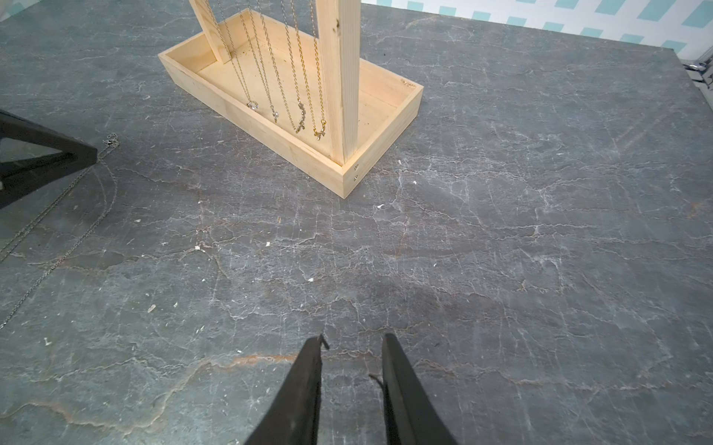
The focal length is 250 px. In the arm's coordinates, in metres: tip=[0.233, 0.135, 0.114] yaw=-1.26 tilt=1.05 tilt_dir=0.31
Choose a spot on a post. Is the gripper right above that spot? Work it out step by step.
Post: at (338, 48)
Spot straight below the gripper: (353, 374)
Gap right in the picture ≈ -0.010 m
Gap up in the picture ≈ 0.160 m
Picture right, in the arm's axes = (cos(yaw), sin(yaw)) = (cos(-1.26), sin(-1.26)) = (0.306, -0.952)
Picture up, in the arm's axes = (-sin(yaw), cos(yaw)) = (0.952, 0.306)
Move = gap right · picture right + gap up · picture up = -0.010 · (0.306, -0.952) + 0.160 · (0.952, 0.306) = (0.149, 0.058) m
New position = tip + move = (0.233, 0.135) + (0.149, 0.058) = (0.382, 0.193) m
Length of the move = √(0.149² + 0.058²) = 0.160 m
Lined up (within 0.02 m)? 0.160 ≥ 0.02, so no
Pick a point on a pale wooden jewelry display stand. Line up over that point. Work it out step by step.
Pale wooden jewelry display stand: at (372, 99)
Spot straight below the gripper: (353, 374)
Gap right in the picture ≈ 0.025 m
Gap up in the picture ≈ 0.288 m
Picture right, in the arm's axes = (cos(yaw), sin(yaw)) = (cos(-1.26), sin(-1.26)) = (0.306, -0.952)
Picture up, in the arm's axes = (-sin(yaw), cos(yaw)) = (0.952, 0.306)
Move = gap right · picture right + gap up · picture up = 0.025 · (0.306, -0.952) + 0.288 · (0.952, 0.306) = (0.282, 0.064) m
New position = tip + move = (0.233, 0.135) + (0.282, 0.064) = (0.515, 0.199) m
Length of the move = √(0.282² + 0.064²) = 0.289 m
Lined up already (within 0.02 m)? 0.289 ≥ 0.02, so no
